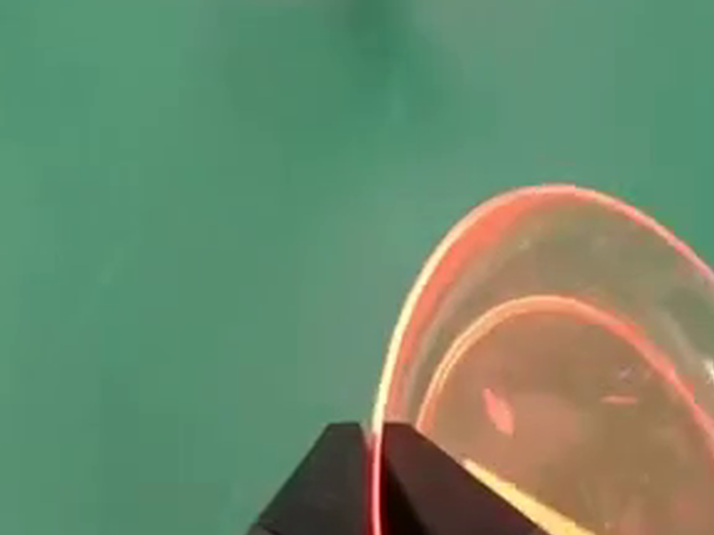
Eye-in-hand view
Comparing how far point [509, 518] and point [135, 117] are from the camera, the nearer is point [509, 518].
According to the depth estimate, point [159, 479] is 26 centimeters from the camera.
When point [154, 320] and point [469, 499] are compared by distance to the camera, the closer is point [469, 499].
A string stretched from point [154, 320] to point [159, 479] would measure 6 centimeters.
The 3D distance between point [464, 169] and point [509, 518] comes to 25 centimeters.
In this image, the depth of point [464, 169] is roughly 32 centimeters.
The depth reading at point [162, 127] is 32 centimeters.
